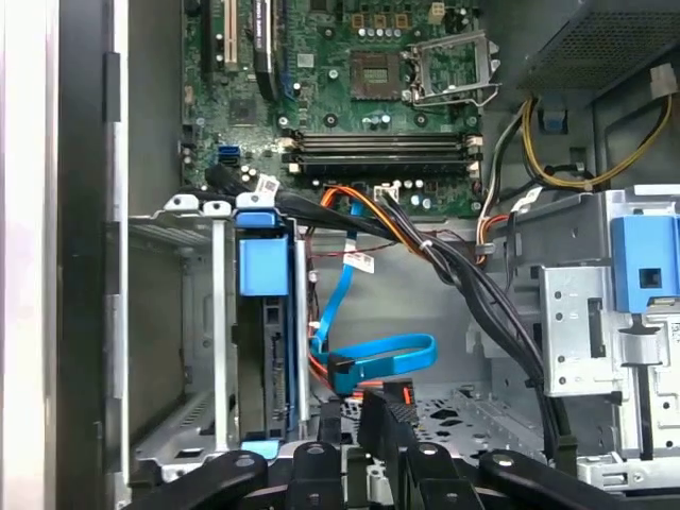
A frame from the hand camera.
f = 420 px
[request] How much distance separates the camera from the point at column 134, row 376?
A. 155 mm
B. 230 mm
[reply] B
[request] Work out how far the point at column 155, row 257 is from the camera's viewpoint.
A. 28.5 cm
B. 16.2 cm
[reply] A
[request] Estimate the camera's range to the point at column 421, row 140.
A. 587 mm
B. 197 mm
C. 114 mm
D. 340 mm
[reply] D
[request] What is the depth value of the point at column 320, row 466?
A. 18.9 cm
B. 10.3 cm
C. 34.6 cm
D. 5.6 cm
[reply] B
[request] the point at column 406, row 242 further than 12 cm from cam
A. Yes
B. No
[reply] A
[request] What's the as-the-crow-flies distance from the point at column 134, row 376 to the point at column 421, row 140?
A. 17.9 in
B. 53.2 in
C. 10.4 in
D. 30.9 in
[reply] C
